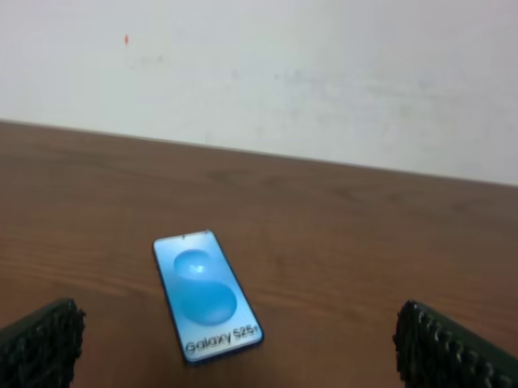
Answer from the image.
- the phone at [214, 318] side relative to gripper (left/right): Left.
